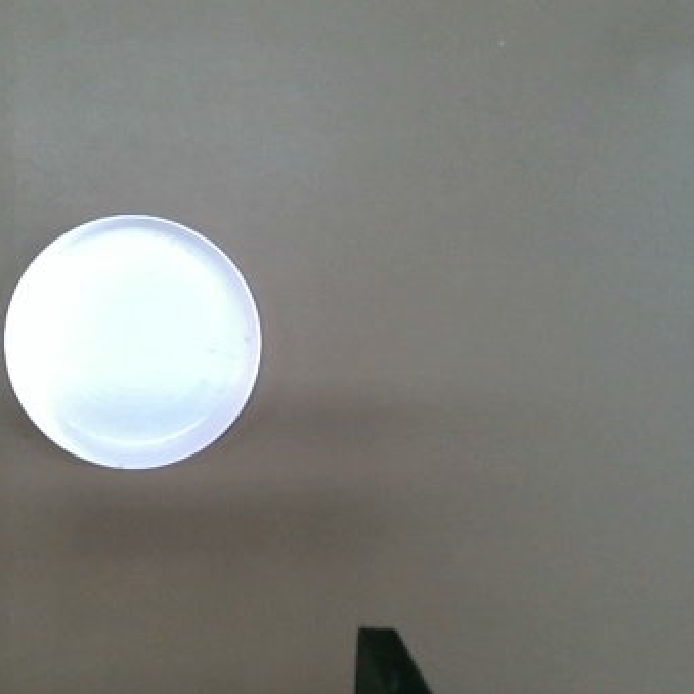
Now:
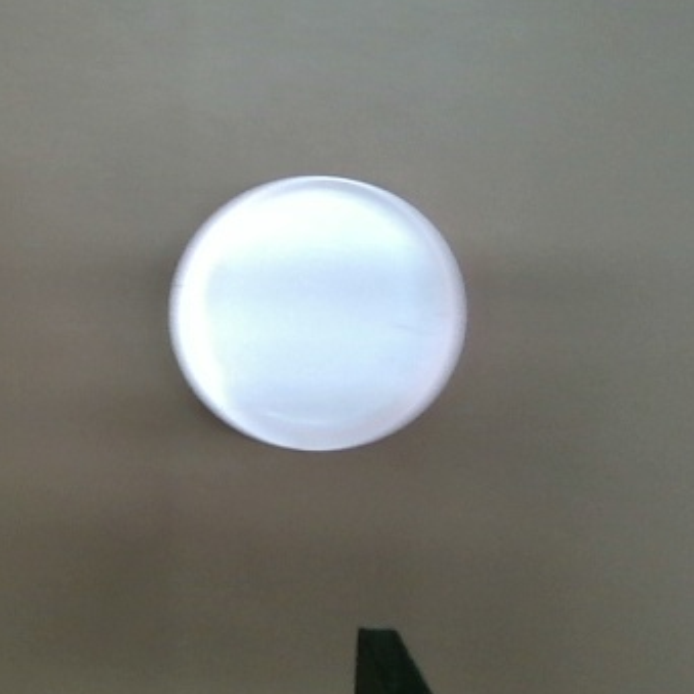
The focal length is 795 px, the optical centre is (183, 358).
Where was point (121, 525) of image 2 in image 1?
out of view
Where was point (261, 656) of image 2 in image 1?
[98, 681]
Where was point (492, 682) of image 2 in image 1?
[314, 685]
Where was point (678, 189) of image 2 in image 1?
[430, 228]
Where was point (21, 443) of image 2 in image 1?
out of view
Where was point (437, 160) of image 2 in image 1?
[234, 203]
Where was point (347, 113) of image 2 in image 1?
[155, 162]
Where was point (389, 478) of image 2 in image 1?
[210, 493]
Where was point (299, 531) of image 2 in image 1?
[130, 550]
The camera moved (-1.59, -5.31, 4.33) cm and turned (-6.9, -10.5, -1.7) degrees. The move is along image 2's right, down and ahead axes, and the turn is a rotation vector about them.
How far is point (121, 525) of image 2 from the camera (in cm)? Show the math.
Same point in image 1: out of view, so can't triangulate
Depth by eye: about 60.8 cm
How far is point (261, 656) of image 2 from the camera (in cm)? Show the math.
Same point in image 1: (98, 681)
Lens distortion: small
Corrected for the turn = (98, 681) rotated by (6.9, 10.5, 1.7) degrees = (237, 573)
Disparity in y = 573 - 656 = -83 px
Pixels from centre = 573 - 358 = 215 px
Depth = (focal length * move down - pixels from centre * move ahead) / disparity = (795 * (-5.31) - 215 * 4.33) / (-83) = (-4221.45 - 930.95) / (-83) = -5152.4 / (-83) = 62.1 cm
